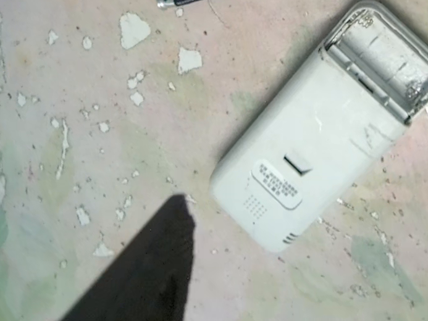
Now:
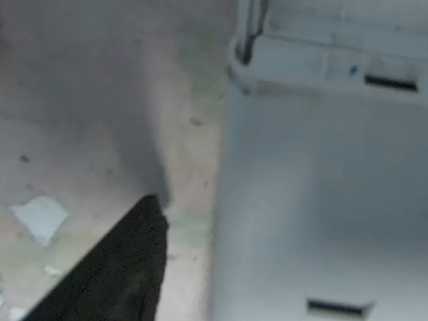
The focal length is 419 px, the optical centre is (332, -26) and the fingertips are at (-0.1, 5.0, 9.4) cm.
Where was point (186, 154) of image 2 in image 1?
[268, 71]
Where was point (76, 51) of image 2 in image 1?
[259, 8]
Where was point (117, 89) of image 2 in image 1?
[262, 30]
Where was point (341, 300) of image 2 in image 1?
[297, 164]
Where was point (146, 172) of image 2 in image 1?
[247, 69]
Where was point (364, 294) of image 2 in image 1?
[309, 164]
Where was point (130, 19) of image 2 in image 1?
[287, 10]
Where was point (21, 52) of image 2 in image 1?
out of view
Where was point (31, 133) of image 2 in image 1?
[217, 25]
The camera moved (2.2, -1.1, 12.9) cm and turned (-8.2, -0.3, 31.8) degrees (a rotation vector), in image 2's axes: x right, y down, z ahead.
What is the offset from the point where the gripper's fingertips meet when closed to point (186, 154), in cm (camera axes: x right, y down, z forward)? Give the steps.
Same point in image 1: (268, 71)
Lens distortion: small
Without the rotation = (268, 71) rotated by (8.2, 0.3, -31.8) degrees = (315, 30)
Shift in x = 315 - 186 = 129 px
Pixels from centre = 315 - 332 = -17 px
Depth = (focal length * move right - pixels from centre * move ahead) / shift = (419 * 2.2 - (-17) * 12.9) / 129 = (921.8 - (-219.3)) / 129 = 1141.1 / 129 = 8.8 cm
Right of the camera ~ -3.1 cm
Down from the camera ~ 3.5 cm
Offset = (right, down, depth) - fingertips = (-3.1, 3.5, 8.8) - (-0.1, 5.0, 9.4) = (-3.0, -1.5, -0.6) cm
Would the fingertips close on that exact spot? maybe
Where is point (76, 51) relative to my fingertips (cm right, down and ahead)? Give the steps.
Same point in image 1: (259, 8)
Lens distortion: small
Without the rotation = (259, 8) rotated by (8.2, 0.3, -31.8) degrees = (274, -17)
Shift in x = 274 - 76 = 198 px
Pixels from centre = 274 - 332 = -58 px
Depth = (focal length * move right - pixels from centre * move ahead) / shift = (419 * 2.2 - (-58) * 12.9) / 198 = (921.8 - (-748.2)) / 198 = 1670 / 198 = 8.4 cm
Right of the camera ~ -5.2 cm
Down from the camera ~ 1.4 cm
Offset = (right, down, depth) - fingertips = (-5.2, 1.4, 8.4) - (-0.1, 5.0, 9.4) = (-5.1, -3.6, -1.0) cm
Would the fingertips close on that exact spot? no
